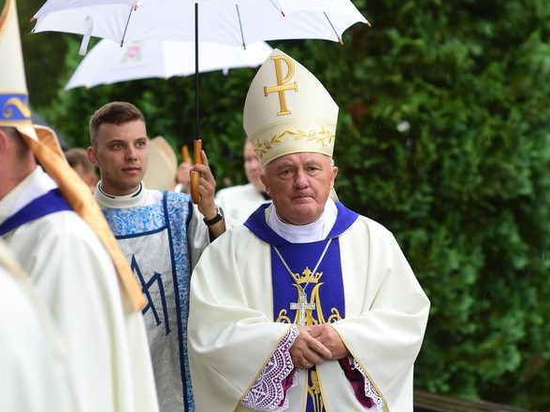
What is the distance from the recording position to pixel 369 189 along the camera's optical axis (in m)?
15.2

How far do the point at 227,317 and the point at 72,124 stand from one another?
942cm

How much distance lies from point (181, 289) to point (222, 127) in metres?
6.93

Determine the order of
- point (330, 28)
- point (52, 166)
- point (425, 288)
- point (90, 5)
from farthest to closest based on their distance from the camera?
point (425, 288) > point (330, 28) > point (90, 5) > point (52, 166)

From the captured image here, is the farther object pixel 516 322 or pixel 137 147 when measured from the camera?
pixel 516 322

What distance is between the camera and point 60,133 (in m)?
18.3

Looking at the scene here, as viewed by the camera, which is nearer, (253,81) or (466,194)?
(253,81)

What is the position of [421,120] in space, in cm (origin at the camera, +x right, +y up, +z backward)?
(104, 61, -1534)

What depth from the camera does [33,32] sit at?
10.6 metres

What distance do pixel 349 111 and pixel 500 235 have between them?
1438 mm

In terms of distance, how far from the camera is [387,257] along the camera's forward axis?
8980mm

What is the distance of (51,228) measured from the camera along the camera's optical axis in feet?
19.2

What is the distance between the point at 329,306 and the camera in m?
8.72

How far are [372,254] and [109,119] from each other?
4.82 ft

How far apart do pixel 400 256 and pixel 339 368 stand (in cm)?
76

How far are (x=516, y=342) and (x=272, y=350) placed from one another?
7.98 metres

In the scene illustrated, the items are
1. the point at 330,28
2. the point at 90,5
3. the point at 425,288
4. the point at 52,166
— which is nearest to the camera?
the point at 52,166

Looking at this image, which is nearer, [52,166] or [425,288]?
[52,166]

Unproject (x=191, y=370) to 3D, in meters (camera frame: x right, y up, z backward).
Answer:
(-0.34, -0.68, -8.83)

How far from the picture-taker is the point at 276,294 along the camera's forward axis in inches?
346

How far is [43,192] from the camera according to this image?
6078 mm

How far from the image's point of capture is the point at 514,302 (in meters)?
15.9

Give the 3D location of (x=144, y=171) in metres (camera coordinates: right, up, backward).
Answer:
(-0.59, 0.16, -9.77)
